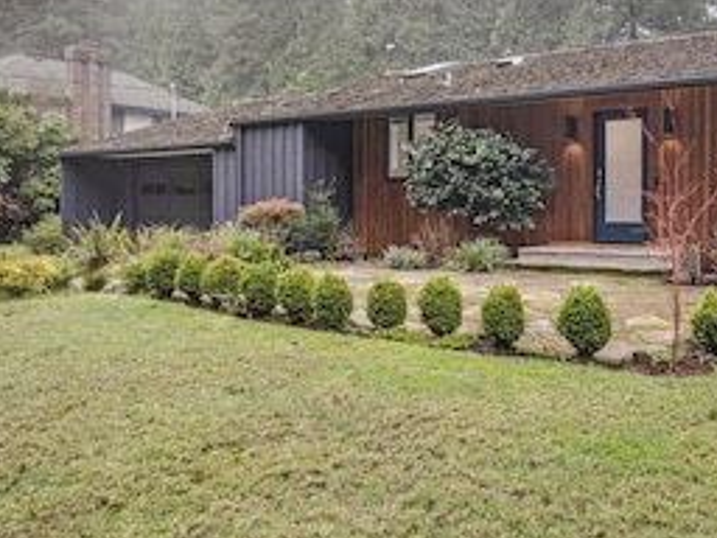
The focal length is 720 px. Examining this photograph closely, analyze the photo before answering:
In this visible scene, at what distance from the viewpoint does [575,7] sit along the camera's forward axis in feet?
78.6

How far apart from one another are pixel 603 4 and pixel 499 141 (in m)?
15.5

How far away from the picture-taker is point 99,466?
393cm

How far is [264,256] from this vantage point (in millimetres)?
9499

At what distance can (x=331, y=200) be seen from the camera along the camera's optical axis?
12.5 metres

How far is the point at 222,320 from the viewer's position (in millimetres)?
6794

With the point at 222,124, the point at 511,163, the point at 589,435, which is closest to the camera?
the point at 589,435

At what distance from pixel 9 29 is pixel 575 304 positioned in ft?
108

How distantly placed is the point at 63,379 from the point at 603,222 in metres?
7.47

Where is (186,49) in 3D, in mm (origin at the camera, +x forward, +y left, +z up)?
(30780, 6775, 9161)

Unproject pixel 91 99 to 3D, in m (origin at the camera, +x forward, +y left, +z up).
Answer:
(22.73, 7.62, 5.12)

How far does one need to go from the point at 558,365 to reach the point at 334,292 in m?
2.15

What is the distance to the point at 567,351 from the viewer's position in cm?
504

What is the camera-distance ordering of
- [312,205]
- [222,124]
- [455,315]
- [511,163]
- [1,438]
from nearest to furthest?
[1,438] → [455,315] → [511,163] → [312,205] → [222,124]

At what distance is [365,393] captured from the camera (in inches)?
175

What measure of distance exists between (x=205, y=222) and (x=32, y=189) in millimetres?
4447

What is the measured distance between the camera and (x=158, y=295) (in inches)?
329

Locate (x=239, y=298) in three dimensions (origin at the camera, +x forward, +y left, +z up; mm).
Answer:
(7239, 1054, -246)

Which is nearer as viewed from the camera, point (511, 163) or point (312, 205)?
point (511, 163)

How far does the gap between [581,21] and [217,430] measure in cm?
2253

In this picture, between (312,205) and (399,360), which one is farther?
(312,205)

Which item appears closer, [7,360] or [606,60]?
[7,360]

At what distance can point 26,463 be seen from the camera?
407cm
